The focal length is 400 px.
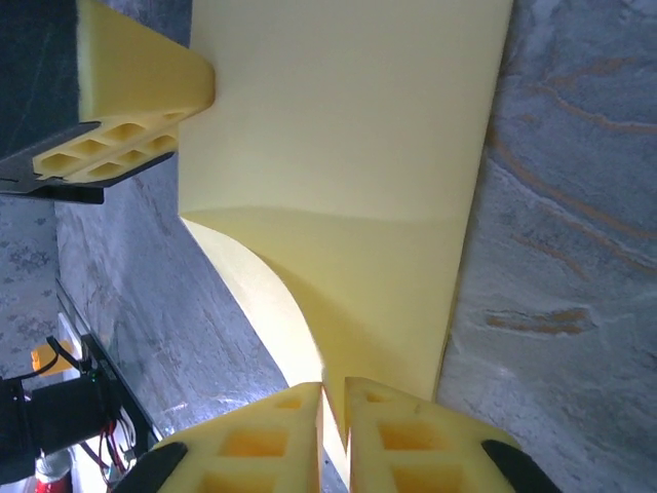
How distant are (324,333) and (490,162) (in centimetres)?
7.2

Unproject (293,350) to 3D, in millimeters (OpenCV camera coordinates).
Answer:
(-14, 39, 152)

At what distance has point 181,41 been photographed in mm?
215

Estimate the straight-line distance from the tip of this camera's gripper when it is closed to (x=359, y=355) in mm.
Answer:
34

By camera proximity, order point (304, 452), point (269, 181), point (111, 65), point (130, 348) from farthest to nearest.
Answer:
point (130, 348) > point (269, 181) > point (111, 65) > point (304, 452)

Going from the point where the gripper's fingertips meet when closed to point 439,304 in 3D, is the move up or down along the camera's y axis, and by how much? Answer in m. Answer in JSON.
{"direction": "up", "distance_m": 0.020}

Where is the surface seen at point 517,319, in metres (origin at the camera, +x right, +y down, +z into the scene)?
(0.046, 0.018, 0.097)

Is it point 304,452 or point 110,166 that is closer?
point 304,452

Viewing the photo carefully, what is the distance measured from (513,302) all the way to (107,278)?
0.39m

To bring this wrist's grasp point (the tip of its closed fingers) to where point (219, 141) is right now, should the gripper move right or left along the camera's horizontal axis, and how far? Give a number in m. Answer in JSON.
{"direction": "left", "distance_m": 0.042}

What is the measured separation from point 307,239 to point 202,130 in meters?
0.06

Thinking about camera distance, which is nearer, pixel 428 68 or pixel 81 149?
pixel 428 68

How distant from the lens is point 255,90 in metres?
0.13

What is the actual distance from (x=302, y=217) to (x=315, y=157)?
0.065 ft

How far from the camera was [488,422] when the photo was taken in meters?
0.10

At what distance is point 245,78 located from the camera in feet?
0.44

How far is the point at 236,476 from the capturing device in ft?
0.19

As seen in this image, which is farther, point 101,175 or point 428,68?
point 101,175

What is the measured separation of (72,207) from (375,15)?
49.3 centimetres

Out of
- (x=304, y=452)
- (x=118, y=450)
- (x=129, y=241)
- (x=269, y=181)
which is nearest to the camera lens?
(x=304, y=452)

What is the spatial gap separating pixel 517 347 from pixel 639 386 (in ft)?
0.08

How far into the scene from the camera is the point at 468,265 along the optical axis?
4.13 inches

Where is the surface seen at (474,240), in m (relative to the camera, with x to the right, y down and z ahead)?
(0.037, -0.002, 0.103)

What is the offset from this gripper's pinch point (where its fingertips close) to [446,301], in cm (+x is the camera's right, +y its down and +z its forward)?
(3.1, -2.1, 1.6)

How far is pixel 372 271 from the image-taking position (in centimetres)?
11.9

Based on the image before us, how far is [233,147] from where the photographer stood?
0.14 meters

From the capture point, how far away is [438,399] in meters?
0.12
